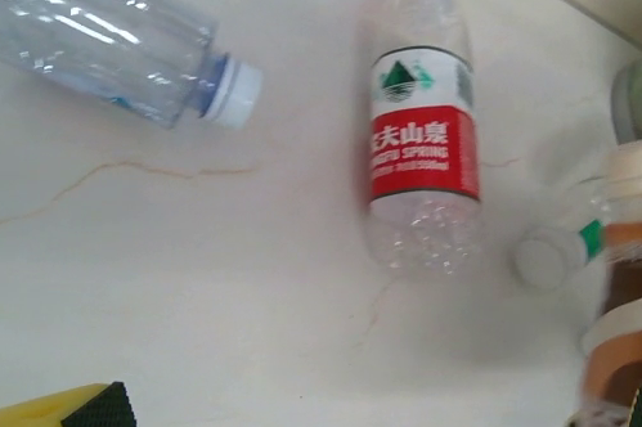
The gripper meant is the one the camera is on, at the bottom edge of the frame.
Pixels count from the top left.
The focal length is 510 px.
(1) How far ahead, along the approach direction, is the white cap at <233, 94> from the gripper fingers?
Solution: 16.3 centimetres forward.
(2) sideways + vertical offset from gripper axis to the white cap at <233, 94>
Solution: Move 6.5 centimetres left and 2.4 centimetres up.
